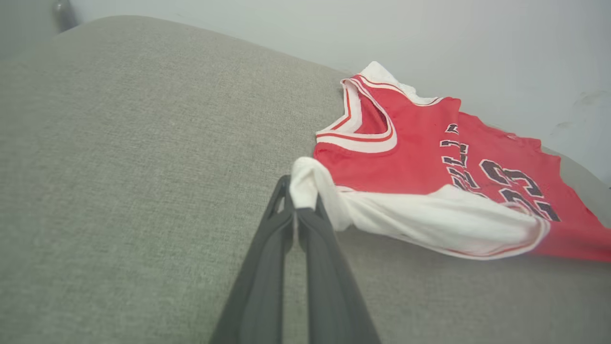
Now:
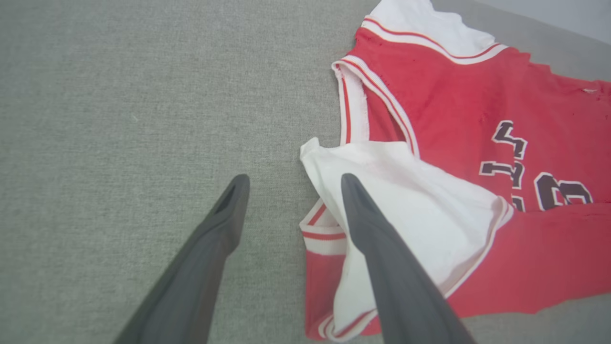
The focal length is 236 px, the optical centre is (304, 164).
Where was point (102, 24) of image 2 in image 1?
[163, 63]
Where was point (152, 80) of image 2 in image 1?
[192, 102]
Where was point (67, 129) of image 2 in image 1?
[113, 118]
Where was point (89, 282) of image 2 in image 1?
[87, 235]
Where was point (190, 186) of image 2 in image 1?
[205, 177]
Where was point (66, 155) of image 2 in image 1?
[105, 135]
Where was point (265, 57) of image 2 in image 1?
[282, 106]
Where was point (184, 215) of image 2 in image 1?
[194, 197]
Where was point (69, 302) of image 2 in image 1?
[60, 250]
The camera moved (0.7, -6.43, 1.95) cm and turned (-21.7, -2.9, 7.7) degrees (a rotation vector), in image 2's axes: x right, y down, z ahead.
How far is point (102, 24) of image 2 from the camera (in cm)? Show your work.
Match in image 1: (163, 63)
Lens distortion: too large to triangulate
Estimated depth ≈ 20.2 cm
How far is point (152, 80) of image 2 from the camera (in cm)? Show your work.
Match in image 1: (192, 102)
Lens distortion: small
Without the rotation = (192, 102) rotated by (21.7, 2.9, -7.7) degrees = (173, 13)
Disparity in y = 13 - 80 = -67 px
Pixels from centre = 13 - 164 = -151 px
Depth = (focal length * move down - pixels from centre * move ahead) / disparity = (236 * (-6.43) - (-151) * 1.95) / (-67) = (-1517.48 - (-294.45)) / (-67) = -1223.03 / (-67) = 18.3 cm
